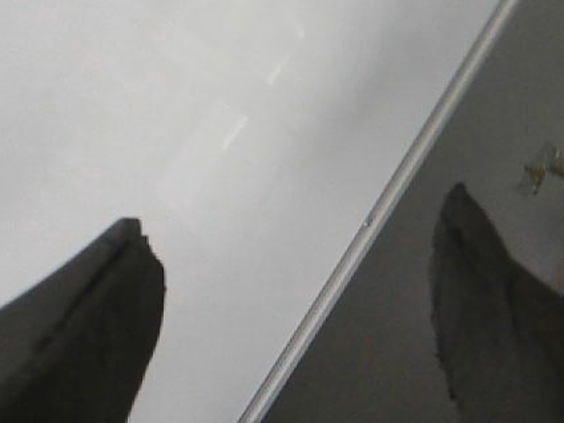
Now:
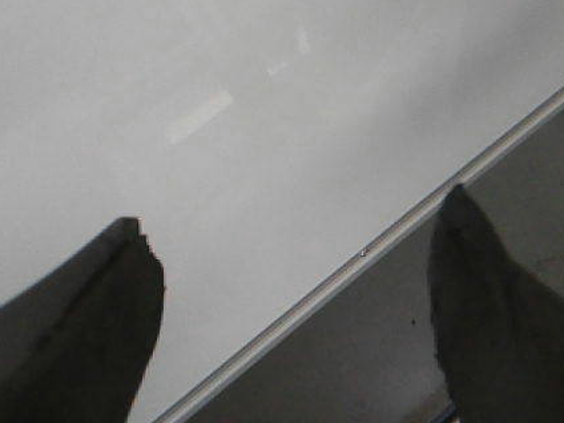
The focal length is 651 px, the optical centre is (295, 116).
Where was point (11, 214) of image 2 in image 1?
hidden
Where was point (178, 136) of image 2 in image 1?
[142, 198]
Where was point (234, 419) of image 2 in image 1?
[364, 390]
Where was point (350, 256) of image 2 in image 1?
[355, 231]
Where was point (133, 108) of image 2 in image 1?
[90, 193]
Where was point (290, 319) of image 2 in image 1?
[323, 305]
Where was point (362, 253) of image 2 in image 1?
[365, 224]
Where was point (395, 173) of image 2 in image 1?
[364, 145]
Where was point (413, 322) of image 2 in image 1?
hidden
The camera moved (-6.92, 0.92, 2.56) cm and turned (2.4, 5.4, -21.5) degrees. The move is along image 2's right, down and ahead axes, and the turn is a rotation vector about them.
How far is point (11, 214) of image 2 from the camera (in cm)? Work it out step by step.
Same point in image 1: hidden, so can't triangulate
Depth by eye ≈ 27.6 cm
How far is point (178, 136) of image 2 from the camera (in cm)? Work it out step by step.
Same point in image 1: (142, 198)
Lens distortion: small
With the camera's turn undone = (142, 198) rotated by (-2.4, -5.4, 21.5) degrees = (51, 152)
Parallax in x = 51 − 178 = -127 px
Pixels from centre = 51 − 295 = -244 px
Depth = (focal length × move right − pixels from centre × move ahead) ÷ parallax = (651 × (-6.92) − (-244) × 2.56) ÷ (-127) = (-4504.92 − (-624.64)) ÷ (-127) = -3880.28 ÷ (-127) = 30.6 cm
